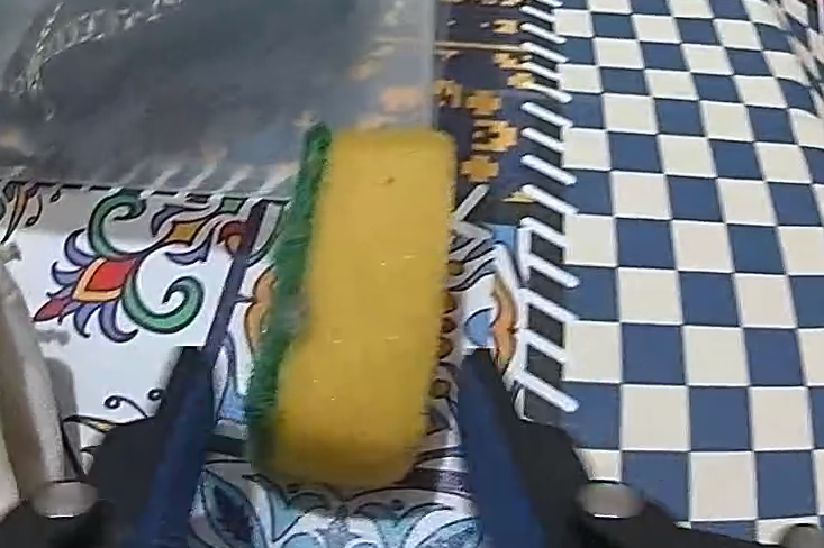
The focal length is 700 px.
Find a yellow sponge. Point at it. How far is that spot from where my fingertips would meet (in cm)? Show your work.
Where the fingertips would meet: pixel (335, 393), depth ≈ 12.9 cm
Yellow sponge: pixel (346, 356), depth ≈ 11.0 cm
Ahead = object depth - fingertip depth = 11.0 - 12.9 = -1.9 cm
Right of the fingertips ≈ 0.2 cm
Down from the fingertips ≈ -1.2 cm
Straight-line distance = sqrt(ahead^2 + right^2 + down^2) = sqrt((-1.9)^2 + 0.2^2 + (-1.2)^2) = 2.3 cm
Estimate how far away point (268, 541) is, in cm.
12.1
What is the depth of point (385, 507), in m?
0.12
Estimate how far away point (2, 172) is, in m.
0.19
